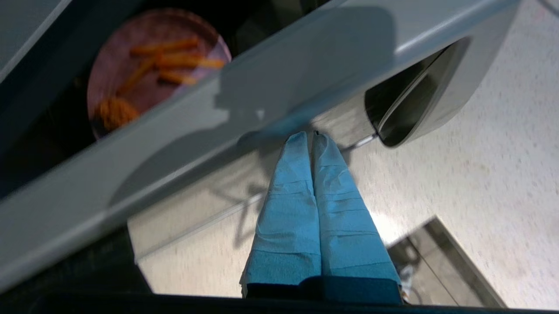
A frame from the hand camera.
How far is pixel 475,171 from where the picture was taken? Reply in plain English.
That's 347 mm.
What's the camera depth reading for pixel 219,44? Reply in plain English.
Somewhere near 335 mm.
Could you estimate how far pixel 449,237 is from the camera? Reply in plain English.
I'd estimate 349 mm.
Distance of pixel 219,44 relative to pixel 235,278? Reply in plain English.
Somewhere around 312 mm.
